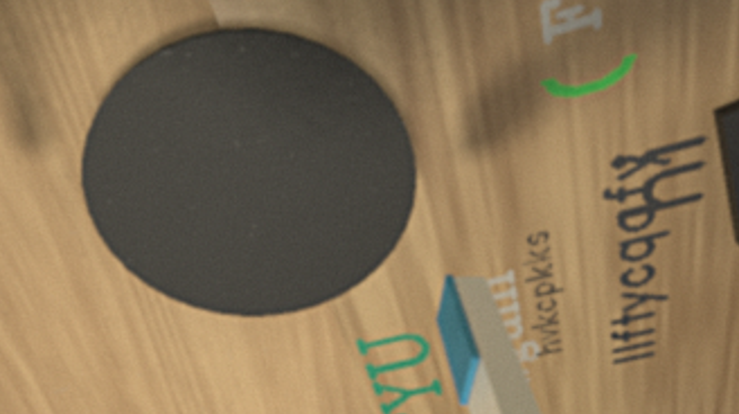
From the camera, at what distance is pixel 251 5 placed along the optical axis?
0.14 m

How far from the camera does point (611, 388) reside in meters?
0.23

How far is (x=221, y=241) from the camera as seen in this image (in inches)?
6.63

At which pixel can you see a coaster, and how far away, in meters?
(248,172), 0.157 meters

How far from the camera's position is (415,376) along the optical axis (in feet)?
0.71

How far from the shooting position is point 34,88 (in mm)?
141

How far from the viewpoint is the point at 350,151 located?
15.8 cm
